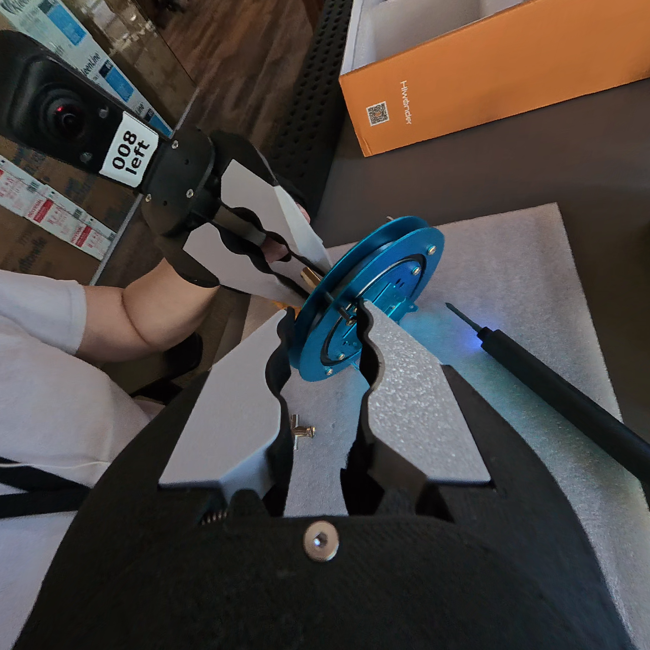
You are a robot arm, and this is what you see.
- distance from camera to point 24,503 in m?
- Somewhere near 0.210 m.
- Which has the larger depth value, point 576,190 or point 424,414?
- Point 576,190 is further away.
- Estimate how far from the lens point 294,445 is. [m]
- It's roughly 0.227 m from the lens.
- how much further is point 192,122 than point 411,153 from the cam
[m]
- 2.257 m, approximately.
